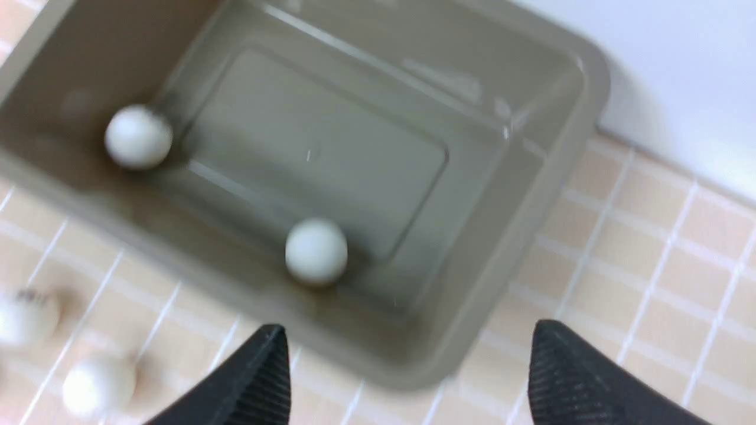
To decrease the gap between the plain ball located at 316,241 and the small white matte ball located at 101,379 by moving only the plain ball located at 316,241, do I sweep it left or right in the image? left
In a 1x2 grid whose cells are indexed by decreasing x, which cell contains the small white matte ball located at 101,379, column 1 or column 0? column 1
